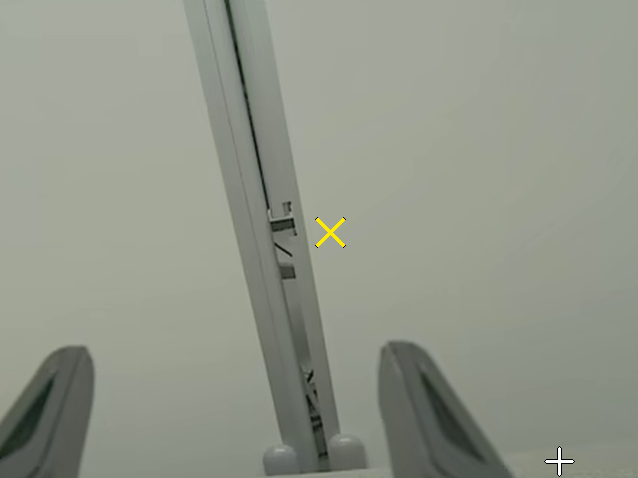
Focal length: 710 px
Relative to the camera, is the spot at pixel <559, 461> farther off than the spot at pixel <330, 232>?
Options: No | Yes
No
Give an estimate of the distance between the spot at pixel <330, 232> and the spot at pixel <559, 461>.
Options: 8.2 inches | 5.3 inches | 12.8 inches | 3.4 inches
12.8 inches
